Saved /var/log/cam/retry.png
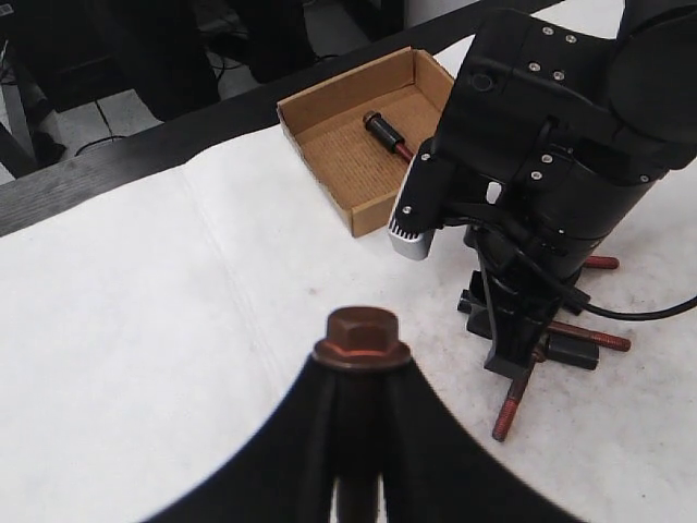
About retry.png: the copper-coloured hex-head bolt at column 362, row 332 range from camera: 108mm.
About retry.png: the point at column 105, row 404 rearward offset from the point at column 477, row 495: 329mm.
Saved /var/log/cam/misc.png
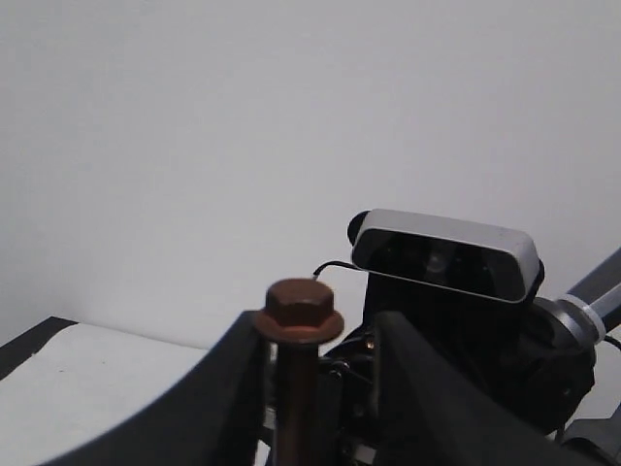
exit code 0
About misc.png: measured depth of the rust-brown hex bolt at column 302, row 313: 105mm.
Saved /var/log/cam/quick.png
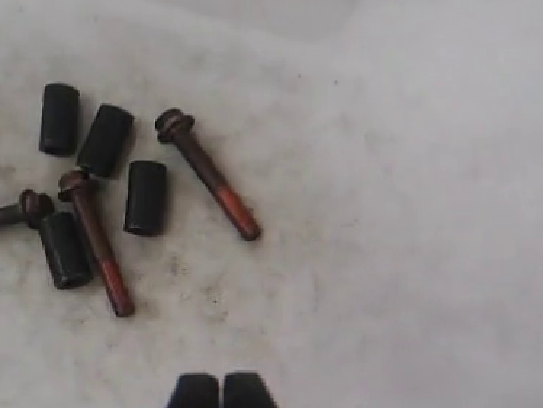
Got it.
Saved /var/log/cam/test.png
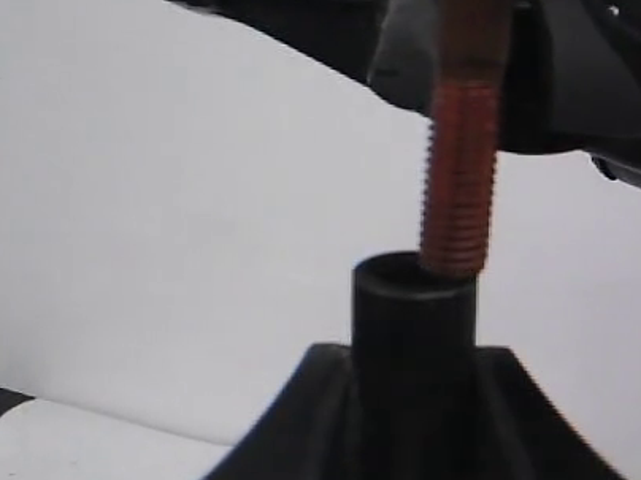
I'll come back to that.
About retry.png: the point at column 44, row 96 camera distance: 1657mm.
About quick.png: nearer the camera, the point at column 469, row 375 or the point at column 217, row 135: The point at column 469, row 375.
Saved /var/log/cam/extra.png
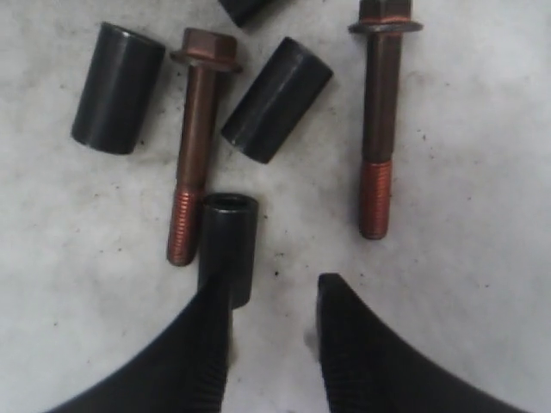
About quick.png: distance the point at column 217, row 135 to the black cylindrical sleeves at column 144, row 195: 47mm.
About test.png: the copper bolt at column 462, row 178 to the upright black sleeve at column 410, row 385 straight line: 27mm.
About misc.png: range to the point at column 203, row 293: 644mm.
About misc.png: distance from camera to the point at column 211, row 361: 90mm.
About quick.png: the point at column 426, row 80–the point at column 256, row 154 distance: 85mm.
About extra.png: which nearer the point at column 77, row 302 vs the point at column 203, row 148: The point at column 203, row 148.
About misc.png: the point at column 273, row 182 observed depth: 577mm.
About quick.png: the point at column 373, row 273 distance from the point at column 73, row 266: 137mm.
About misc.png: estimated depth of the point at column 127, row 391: 594mm.
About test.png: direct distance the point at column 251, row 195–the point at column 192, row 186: 51mm.
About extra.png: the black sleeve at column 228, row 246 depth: 128mm.
